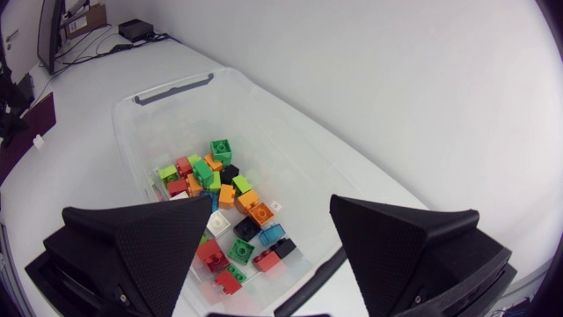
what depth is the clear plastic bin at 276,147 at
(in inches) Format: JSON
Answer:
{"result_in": 10.3}
